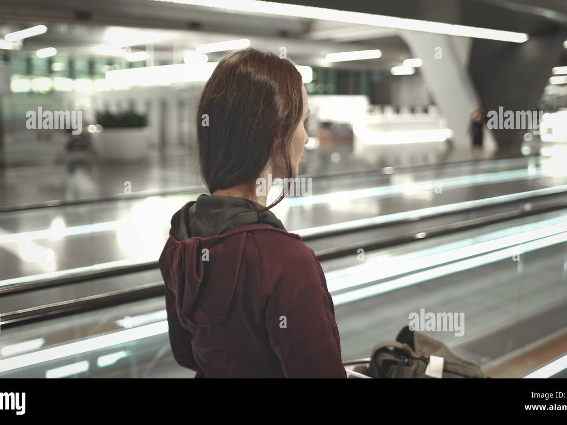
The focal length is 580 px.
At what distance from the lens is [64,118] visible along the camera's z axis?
59.4 ft

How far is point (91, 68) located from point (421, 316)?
21.2 m

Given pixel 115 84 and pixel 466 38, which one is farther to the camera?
pixel 115 84

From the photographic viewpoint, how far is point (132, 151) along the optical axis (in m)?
17.2

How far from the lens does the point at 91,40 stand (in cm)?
2066

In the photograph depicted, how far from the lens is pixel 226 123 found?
1.13 meters

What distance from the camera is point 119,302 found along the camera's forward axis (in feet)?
9.90

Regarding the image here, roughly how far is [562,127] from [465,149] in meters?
10.9

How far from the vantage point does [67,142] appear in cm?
1897

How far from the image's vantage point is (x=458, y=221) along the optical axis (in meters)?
8.42

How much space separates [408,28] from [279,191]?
4.26 metres

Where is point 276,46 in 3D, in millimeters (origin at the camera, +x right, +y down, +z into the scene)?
(-273, -6256, 21844)

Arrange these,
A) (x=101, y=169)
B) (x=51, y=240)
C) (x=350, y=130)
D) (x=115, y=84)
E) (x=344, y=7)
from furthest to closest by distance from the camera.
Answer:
(x=350, y=130) > (x=115, y=84) > (x=101, y=169) > (x=344, y=7) > (x=51, y=240)

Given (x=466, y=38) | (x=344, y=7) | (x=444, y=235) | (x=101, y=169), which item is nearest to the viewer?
(x=444, y=235)

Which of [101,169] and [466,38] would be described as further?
[466,38]

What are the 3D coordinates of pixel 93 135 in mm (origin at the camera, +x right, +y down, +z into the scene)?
(-5799, -2339, 17659)

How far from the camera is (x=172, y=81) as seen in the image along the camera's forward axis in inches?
890

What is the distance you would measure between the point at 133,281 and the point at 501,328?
10.2 ft

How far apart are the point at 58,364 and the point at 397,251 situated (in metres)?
3.63

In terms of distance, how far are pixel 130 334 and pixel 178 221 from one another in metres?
1.88

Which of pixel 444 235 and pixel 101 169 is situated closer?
pixel 444 235

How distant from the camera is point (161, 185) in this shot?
11.5 metres

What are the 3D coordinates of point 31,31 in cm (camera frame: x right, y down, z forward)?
(-761, -546, 1747)
